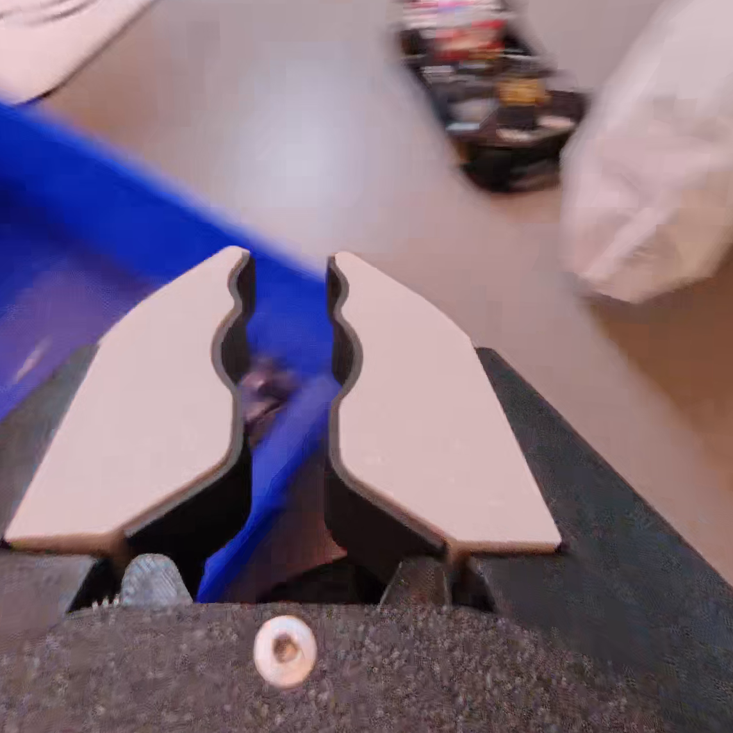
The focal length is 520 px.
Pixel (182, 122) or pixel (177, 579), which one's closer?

The nearer one is pixel (177, 579).

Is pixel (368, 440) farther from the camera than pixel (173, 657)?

yep

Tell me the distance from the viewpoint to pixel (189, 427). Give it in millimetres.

Maybe 76mm.

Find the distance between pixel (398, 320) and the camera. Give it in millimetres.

It's roughly 102mm from the lens.

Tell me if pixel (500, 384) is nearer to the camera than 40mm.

nope

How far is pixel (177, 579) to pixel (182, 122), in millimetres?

That's roughly 335mm.

